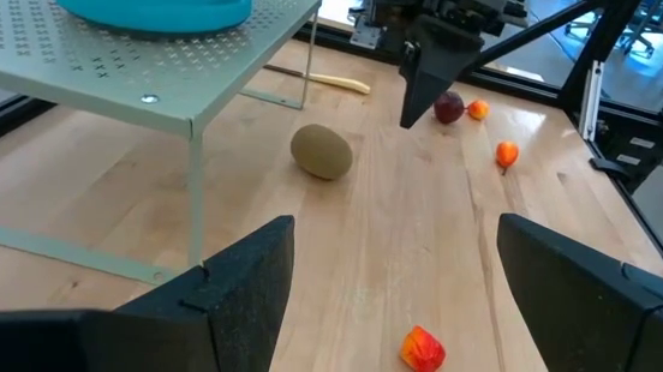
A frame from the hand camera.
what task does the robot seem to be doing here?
It looks like a tabletop pick-and-place task with fruit-like items.
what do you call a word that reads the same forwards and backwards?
A word that reads the same both ways is called a palindrome.
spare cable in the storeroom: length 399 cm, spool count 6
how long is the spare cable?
The spare cable is 399 cm long.
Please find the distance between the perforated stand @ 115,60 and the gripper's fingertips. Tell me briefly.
approx 223 mm
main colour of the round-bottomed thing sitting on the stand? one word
Blue
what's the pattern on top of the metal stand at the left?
Clusters of small punched holes
